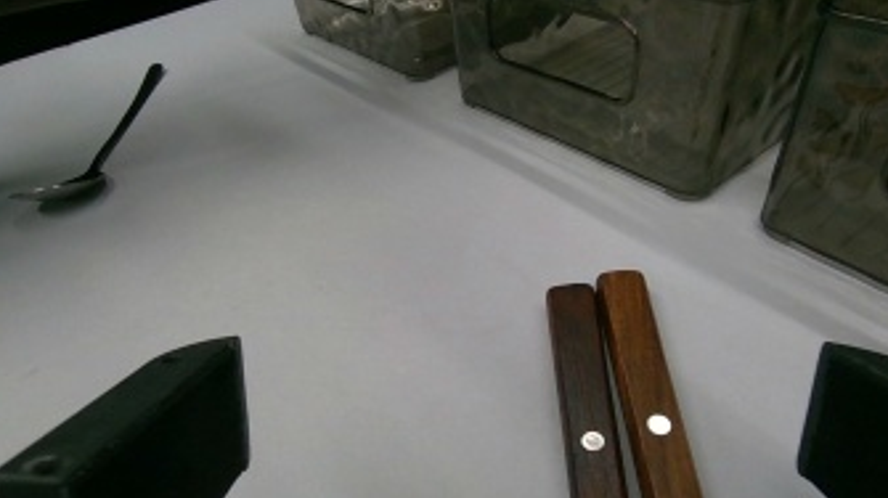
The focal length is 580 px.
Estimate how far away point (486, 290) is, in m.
0.206
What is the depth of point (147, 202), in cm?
27.8
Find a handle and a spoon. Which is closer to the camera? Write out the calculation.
Handle: pixel (597, 491), depth ~ 13.8 cm
Spoon: pixel (86, 184), depth ~ 28.5 cm
Depths: 13.8 < 28.5
Answer: handle
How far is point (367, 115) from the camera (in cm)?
31.4
